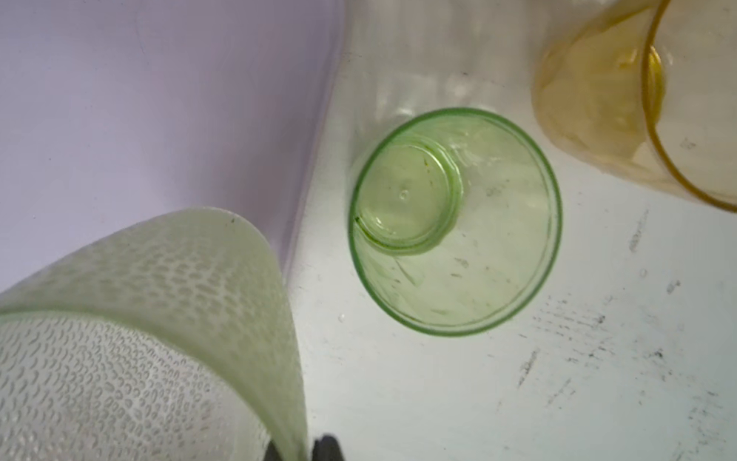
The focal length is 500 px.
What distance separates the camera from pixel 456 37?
237 mm

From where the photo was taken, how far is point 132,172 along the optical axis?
21.8 cm

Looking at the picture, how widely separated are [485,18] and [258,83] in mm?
112

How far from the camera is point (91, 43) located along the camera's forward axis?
0.204 meters

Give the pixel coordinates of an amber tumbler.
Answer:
(726, 69)

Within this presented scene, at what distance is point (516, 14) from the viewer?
241 millimetres

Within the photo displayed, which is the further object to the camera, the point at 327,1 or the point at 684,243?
the point at 684,243

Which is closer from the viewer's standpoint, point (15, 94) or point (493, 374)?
point (15, 94)

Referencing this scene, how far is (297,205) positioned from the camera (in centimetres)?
23.5

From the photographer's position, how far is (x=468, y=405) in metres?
0.274

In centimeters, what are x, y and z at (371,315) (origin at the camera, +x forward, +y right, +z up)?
(25.6, -0.1, -3.8)

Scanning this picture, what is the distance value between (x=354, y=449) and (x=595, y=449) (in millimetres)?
127

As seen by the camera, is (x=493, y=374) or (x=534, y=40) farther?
(x=493, y=374)

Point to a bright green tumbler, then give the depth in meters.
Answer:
[452,219], 0.252 meters

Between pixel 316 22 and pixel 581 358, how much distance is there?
0.208 m

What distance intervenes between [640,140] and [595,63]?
3.2 centimetres

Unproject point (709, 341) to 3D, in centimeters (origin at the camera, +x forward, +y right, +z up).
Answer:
(29.2, 17.3, -5.1)

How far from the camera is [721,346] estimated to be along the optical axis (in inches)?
11.54

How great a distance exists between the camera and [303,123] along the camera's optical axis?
229 mm
